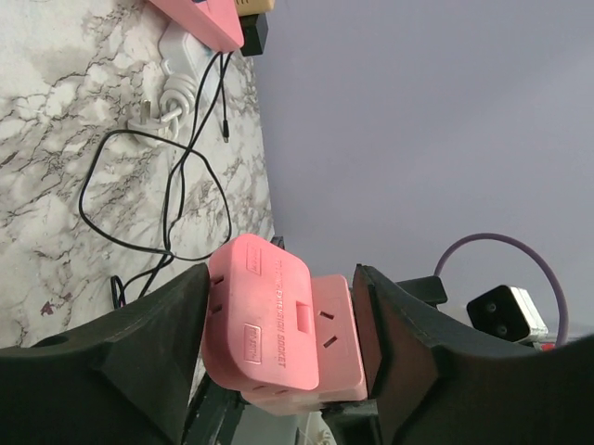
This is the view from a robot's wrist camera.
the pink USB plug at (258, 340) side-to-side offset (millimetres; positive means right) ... -10
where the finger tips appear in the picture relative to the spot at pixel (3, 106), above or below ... below
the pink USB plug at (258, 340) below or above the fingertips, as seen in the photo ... below
